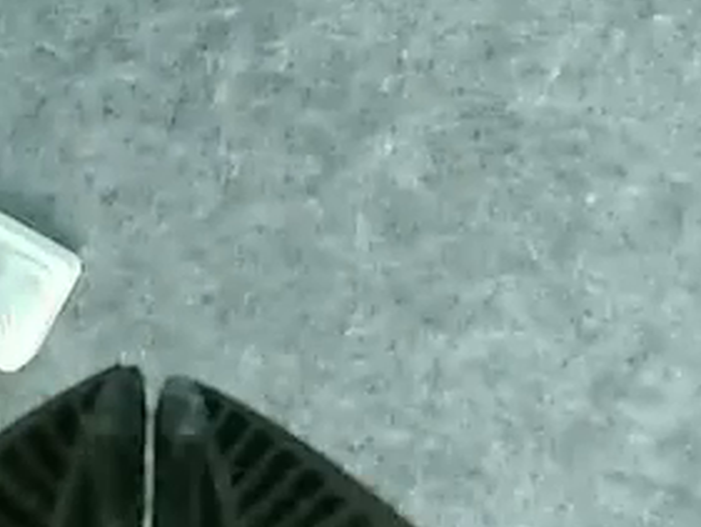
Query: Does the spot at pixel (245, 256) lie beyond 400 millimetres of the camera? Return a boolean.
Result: false
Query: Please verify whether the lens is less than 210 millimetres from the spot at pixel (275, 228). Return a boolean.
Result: false
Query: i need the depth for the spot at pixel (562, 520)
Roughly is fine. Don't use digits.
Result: two hundred eighty-nine millimetres
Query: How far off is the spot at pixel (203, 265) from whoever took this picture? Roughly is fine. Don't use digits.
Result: two hundred seventy-five millimetres
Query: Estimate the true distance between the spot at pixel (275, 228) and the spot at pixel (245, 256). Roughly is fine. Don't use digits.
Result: ten millimetres
